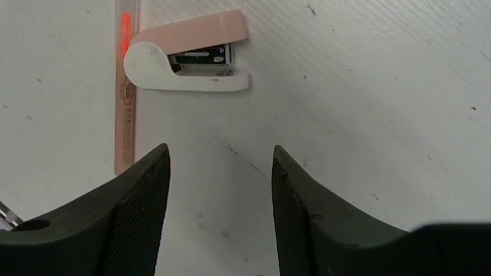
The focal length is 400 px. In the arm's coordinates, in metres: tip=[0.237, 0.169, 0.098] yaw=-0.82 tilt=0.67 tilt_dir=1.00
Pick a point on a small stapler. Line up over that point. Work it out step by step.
Small stapler: at (188, 55)
Spot straight below the gripper: (255, 103)
Offset right in the picture ≈ -0.034 m
Offset up in the picture ≈ 0.029 m
Picture right, in the arm's axes = (cos(yaw), sin(yaw)) = (cos(-0.82), sin(-0.82)) = (0.682, -0.731)
Picture up, in the arm's axes = (-sin(yaw), cos(yaw)) = (0.731, 0.682)
Move = offset right × picture right + offset up × picture up = -0.034 × (0.682, -0.731) + 0.029 × (0.731, 0.682) = (-0.002, 0.045) m
New position = tip + move = (0.237, 0.169) + (-0.002, 0.045) = (0.235, 0.214) m
Distance to move = √((-0.002)² + 0.045²) = 0.045 m
Lined up before moving (within 0.02 m)? 0.045 ≥ 0.02, so no
